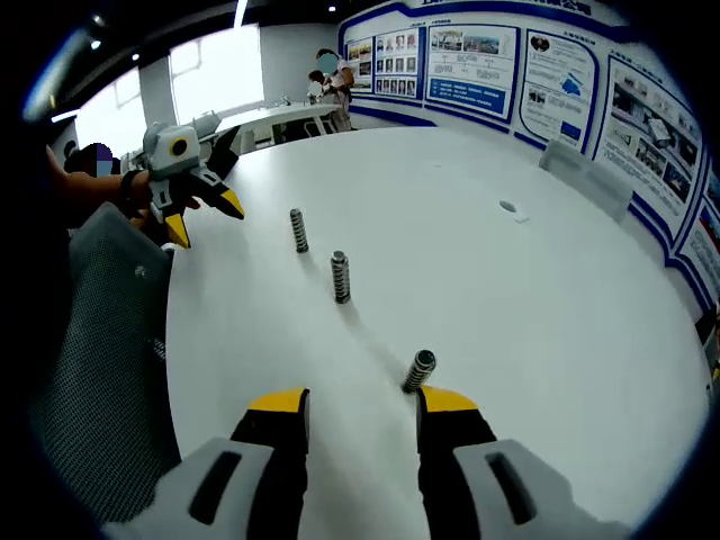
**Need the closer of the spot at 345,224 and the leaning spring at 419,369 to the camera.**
the leaning spring at 419,369

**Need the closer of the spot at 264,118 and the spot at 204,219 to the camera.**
the spot at 204,219

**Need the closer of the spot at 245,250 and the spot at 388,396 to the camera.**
the spot at 388,396

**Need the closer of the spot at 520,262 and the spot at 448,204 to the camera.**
the spot at 520,262

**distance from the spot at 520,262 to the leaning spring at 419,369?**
25.1 cm

